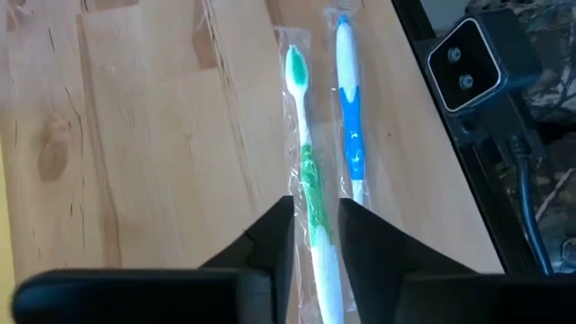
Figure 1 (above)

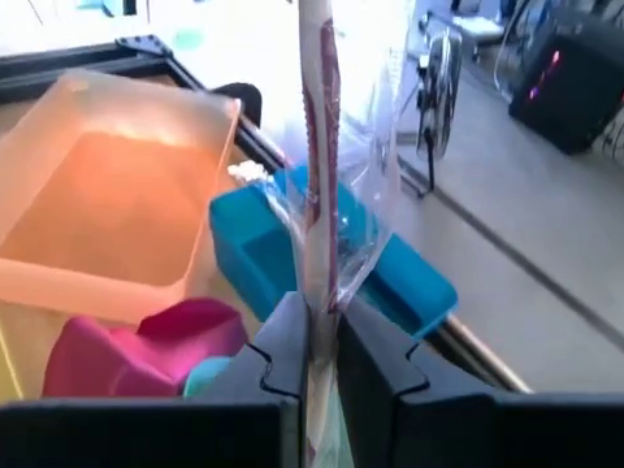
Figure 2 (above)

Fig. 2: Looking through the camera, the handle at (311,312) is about 92mm away.
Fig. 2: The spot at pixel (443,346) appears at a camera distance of 365mm.
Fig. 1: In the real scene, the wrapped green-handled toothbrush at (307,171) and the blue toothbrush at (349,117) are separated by 44mm, point to point.
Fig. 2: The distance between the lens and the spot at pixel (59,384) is 267mm.
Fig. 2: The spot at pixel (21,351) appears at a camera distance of 289mm.
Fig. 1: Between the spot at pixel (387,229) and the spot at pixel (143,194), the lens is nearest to the spot at pixel (387,229).
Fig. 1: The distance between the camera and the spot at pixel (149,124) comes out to 184mm.
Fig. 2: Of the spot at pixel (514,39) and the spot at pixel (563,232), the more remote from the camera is the spot at pixel (514,39).
